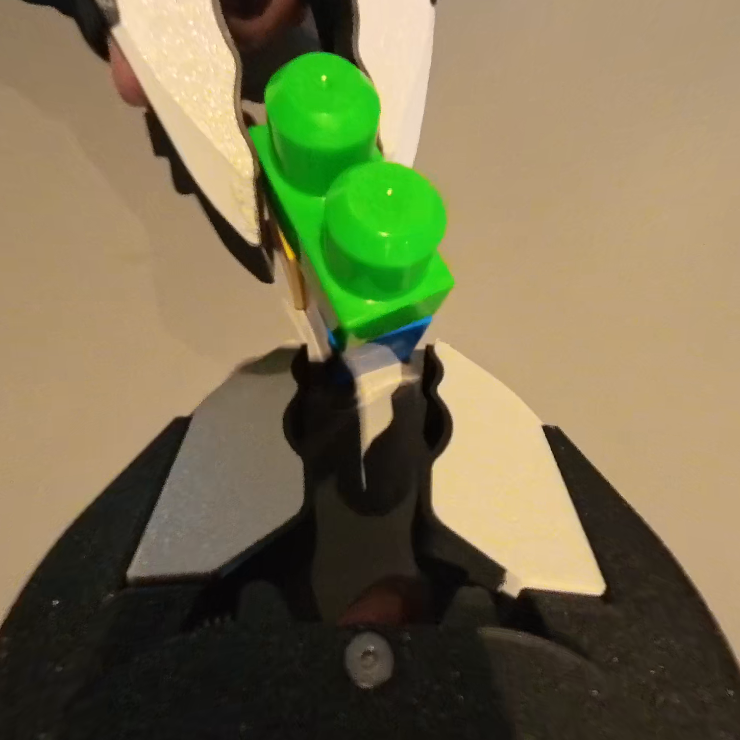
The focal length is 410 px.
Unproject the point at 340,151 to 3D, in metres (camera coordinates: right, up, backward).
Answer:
(-0.007, 0.049, -0.093)

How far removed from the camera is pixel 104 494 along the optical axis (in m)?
0.07

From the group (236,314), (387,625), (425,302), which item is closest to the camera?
(387,625)

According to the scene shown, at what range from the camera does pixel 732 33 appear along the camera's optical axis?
0.722 feet

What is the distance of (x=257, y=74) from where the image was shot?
0.19 meters

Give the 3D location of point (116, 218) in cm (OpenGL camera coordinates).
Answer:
(-10.2, 6.1, -16.4)

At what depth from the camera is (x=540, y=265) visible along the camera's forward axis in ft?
0.57

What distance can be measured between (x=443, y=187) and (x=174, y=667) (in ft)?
0.60

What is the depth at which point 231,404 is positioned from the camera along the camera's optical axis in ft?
0.31

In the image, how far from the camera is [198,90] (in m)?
0.10

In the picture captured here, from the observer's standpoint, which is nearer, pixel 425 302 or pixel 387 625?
pixel 387 625

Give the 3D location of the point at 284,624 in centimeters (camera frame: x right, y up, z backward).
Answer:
(-1.1, -3.2, -5.1)

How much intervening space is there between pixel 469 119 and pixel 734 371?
0.512 ft

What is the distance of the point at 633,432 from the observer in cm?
15.7

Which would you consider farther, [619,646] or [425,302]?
[425,302]

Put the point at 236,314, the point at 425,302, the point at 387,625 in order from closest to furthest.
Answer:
the point at 387,625
the point at 425,302
the point at 236,314

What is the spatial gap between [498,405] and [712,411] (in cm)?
12.3

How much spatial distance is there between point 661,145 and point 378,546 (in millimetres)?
221

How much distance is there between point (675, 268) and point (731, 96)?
10.9cm

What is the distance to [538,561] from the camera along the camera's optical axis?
0.06 metres

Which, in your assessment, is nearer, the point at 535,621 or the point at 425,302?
the point at 535,621

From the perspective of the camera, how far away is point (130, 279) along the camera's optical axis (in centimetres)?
15.7
